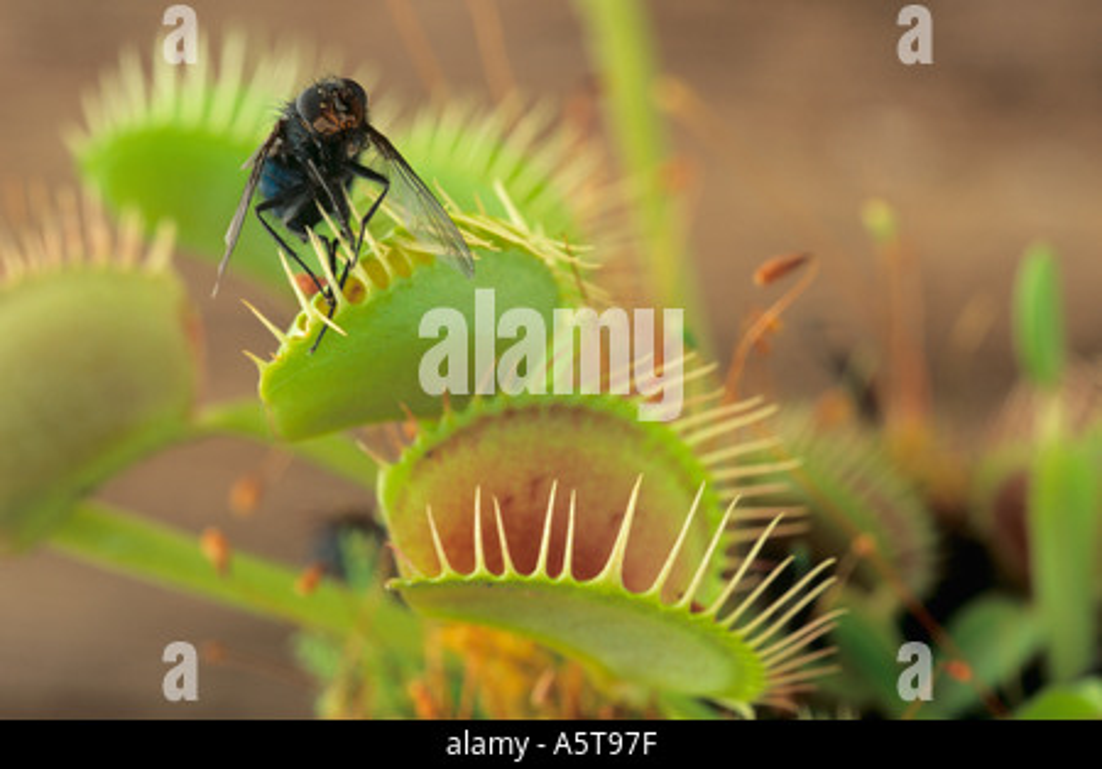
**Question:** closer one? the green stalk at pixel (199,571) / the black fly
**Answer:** The black fly sits closer.

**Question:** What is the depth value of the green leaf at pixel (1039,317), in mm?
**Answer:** Roughly 96 mm.

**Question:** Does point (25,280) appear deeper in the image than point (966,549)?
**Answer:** No

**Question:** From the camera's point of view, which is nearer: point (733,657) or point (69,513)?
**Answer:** Point (733,657) is in front.

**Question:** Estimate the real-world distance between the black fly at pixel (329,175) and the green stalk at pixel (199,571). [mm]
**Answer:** The distance is about 32 mm.

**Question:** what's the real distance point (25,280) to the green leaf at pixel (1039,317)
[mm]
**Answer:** approx 49 mm

